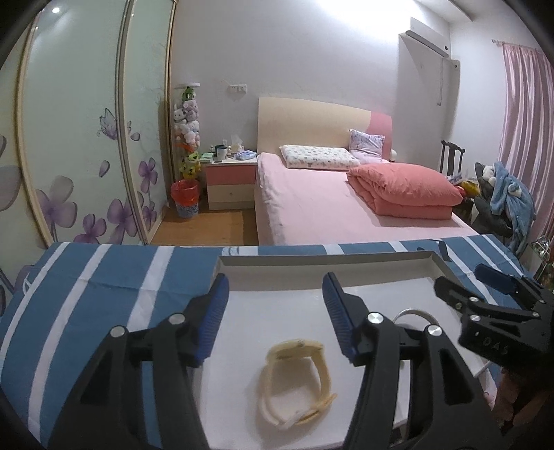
(1) Between the nightstand at 230,180 and the cream yellow watch at 297,380, what's the distance (mm)? Format: JSON
Solution: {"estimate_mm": 1778}
(2) Camera-to-pink bed at 329,204 range (mm)? Format: JSON
Solution: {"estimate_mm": 1174}
(3) When you look at this picture and think about how far things are from the camera, which would you say is nearer, the cream yellow watch at 297,380 or the point at 397,75? Format: JSON
Solution: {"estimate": "cream yellow watch at 297,380"}
(4) What distance separates the white shallow tray at 322,263 from the camera (mm)? Format: JSON
Solution: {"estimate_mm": 260}
